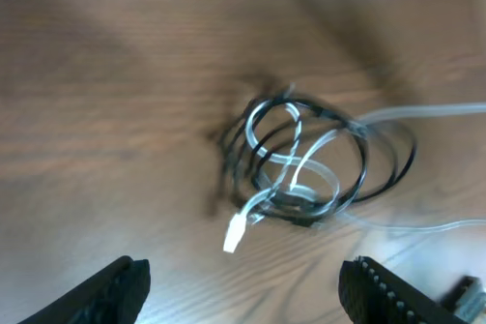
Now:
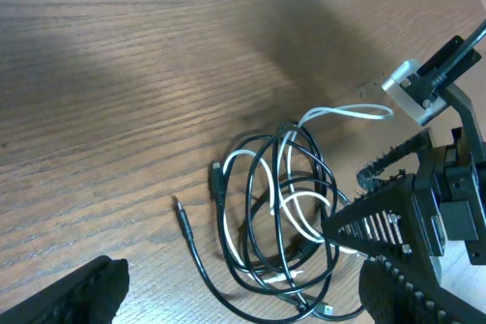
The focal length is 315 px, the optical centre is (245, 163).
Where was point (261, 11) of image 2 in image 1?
out of view
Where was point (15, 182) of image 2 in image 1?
[115, 64]
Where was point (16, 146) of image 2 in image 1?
[119, 39]
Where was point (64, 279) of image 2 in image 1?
on the gripper
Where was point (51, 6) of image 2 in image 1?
out of view
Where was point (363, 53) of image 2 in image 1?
[375, 42]
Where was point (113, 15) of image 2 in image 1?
out of view
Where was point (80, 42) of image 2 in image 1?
out of view
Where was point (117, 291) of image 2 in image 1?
on the gripper
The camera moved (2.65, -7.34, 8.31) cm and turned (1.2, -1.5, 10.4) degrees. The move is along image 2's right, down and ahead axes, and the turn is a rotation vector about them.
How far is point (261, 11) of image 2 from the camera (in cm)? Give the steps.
Same point in image 1: out of view, so can't triangulate
Depth by eye ≈ 34.5 cm
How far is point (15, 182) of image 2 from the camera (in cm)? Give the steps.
Same point in image 1: (115, 64)
Lens distortion: small
With the camera's turn undone = (115, 64) rotated by (-1.2, 1.5, -10.4) degrees = (110, 96)
Disparity in x = 110 - 15 = 95 px
Pixels from centre = 110 - 245 = -135 px
Depth = (focal length × move right - pixels from centre × move ahead) / disparity = (315 × 2.65 - (-135) × 8.31) / 95 = (834.75 - (-1121.85)) / 95 = 1956.6 / 95 = 20.6 cm
